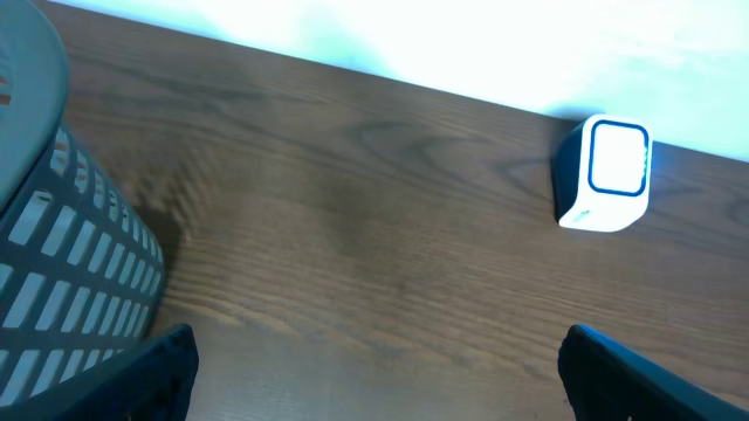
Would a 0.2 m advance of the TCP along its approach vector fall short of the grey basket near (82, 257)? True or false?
false
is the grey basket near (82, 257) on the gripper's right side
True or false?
false
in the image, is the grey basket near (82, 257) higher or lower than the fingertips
higher
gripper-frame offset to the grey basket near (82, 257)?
left 0.176 m / down 0.053 m / forward 0.119 m
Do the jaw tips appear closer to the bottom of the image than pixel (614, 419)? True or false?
false
